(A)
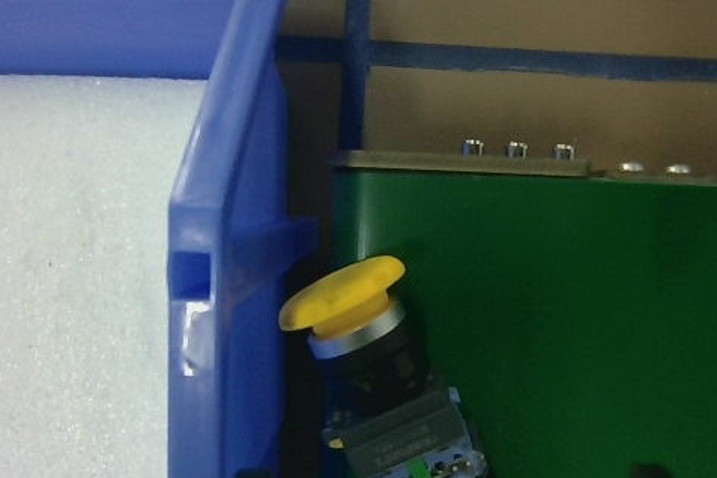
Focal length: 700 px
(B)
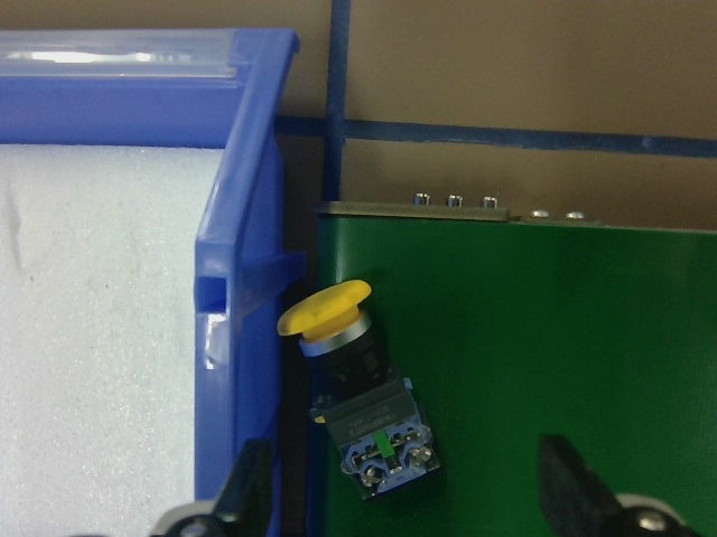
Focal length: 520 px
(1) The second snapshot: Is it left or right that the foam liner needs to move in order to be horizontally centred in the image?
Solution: right
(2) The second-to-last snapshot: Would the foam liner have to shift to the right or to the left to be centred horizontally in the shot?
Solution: right
